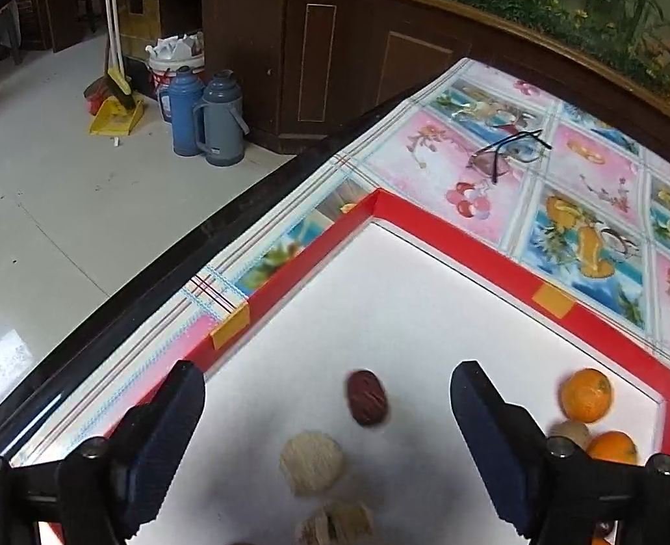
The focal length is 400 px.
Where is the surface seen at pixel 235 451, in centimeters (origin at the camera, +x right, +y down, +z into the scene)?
(-4.3, 7.9, 16.0)

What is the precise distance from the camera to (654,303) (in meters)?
0.260

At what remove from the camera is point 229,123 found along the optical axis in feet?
4.417

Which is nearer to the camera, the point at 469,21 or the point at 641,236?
the point at 641,236

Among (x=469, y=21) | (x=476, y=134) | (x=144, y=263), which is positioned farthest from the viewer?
(x=144, y=263)

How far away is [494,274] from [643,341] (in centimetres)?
14.2

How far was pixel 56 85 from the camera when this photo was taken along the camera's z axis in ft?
6.220

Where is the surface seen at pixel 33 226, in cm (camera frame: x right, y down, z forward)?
(-112.1, -16.1, 117.8)

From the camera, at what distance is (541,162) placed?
36.6cm

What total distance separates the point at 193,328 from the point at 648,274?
0.368 metres

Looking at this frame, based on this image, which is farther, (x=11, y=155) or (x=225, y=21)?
(x=11, y=155)

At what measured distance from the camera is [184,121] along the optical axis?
1.363 m

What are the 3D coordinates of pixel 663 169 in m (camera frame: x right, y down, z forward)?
(0.439, -0.132, 0.387)

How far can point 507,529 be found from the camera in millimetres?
148

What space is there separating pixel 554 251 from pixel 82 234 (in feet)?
4.557

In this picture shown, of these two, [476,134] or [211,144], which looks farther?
[211,144]

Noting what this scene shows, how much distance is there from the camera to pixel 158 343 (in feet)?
0.604

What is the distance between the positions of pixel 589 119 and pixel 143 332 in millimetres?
548

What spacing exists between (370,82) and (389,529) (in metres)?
1.358

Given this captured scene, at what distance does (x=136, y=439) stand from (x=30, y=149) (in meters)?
2.091

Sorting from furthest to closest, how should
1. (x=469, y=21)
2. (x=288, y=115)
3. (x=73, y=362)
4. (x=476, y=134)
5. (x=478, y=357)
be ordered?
(x=288, y=115)
(x=469, y=21)
(x=476, y=134)
(x=478, y=357)
(x=73, y=362)

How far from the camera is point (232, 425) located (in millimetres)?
168

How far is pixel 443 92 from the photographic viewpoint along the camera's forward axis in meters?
0.413
